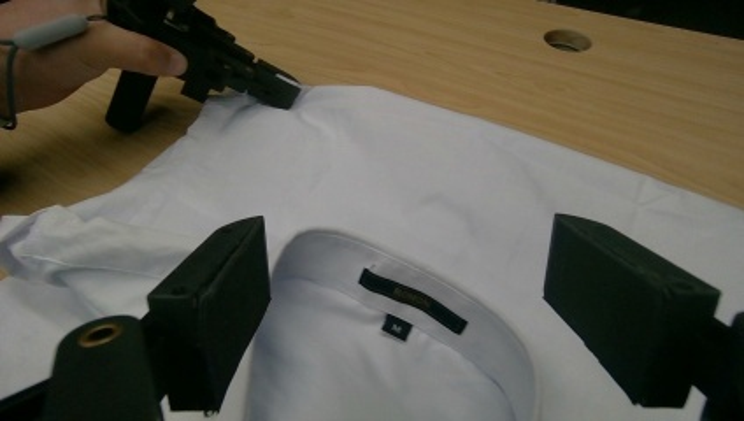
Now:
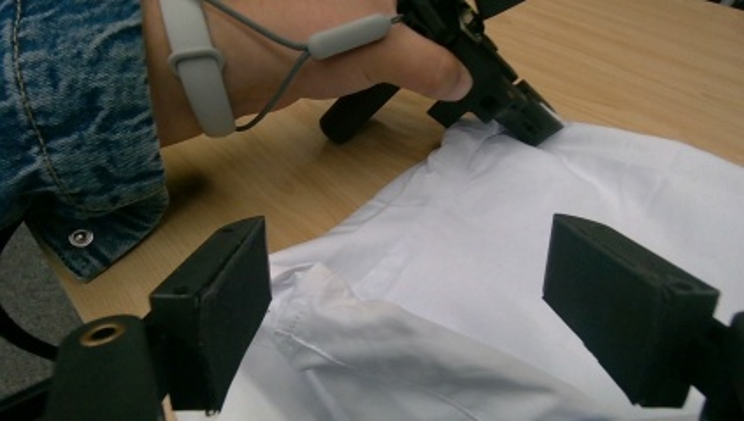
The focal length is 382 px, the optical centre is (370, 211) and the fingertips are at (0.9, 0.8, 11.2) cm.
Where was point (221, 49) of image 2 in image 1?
out of view
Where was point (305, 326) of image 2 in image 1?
[39, 245]
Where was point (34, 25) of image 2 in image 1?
out of view
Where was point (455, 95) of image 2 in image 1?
[173, 71]
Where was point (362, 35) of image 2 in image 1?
[61, 31]
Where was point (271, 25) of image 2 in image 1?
out of view
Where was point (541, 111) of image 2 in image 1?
[273, 79]
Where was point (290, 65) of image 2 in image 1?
[6, 59]
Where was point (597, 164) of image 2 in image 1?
[323, 112]
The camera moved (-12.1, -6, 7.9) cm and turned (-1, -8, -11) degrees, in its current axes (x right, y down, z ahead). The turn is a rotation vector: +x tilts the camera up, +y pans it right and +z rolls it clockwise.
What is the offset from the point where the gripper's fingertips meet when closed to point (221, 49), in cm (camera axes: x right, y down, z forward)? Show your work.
In image 1: out of view, so can't triangulate
Depth ≈ 16.1 cm
Right of the camera = (x − centre x) × depth ÷ focal length = (221 − 370) × 16.1 ÷ 382 = -6.3 cm
Down from the camera = (y − centre y) × depth ÷ focal length = (49 − 211) × 16.1 ÷ 382 = -6.8 cm
Offset = (right, down, depth) − fingertips = (-6.3, -6.8, 16.1) − (0.9, 0.8, 11.2) = (-7.2, -7.6, 4.9) cm
Between the fingers? no
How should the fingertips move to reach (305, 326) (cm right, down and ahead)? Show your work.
In image 1: (39, 245)
Lens distortion: small
With the camera's turn undone = (39, 245) rotated by (1, 8, 11) degrees = (123, 183)
Parallax in x = 123 − 305 = -182 px
Pixels from centre = 123 − 370 = -247 px
Depth = (focal length × move right − pixels from centre × move ahead) ÷ parallax = (382 × (-12.1) − (-247) × 7.9) ÷ (-182) = (-4622.2 − (-1951.3)) ÷ (-182) = -2670.9 ÷ (-182) = 14.7 cm
Right of the camera = (x − centre x) × depth ÷ focal length = (305 − 370) × 14.7 ÷ 382 = -2.5 cm
Down from the camera = (y − centre y) × depth ÷ focal length = (326 − 211) × 14.7 ÷ 382 = 4.4 cm
Offset = (right, down, depth) − fingertips = (-2.5, 4.4, 14.7) − (0.9, 0.8, 11.2) = (-3.4, 3.6, 3.5) cm
Between the fingers? no
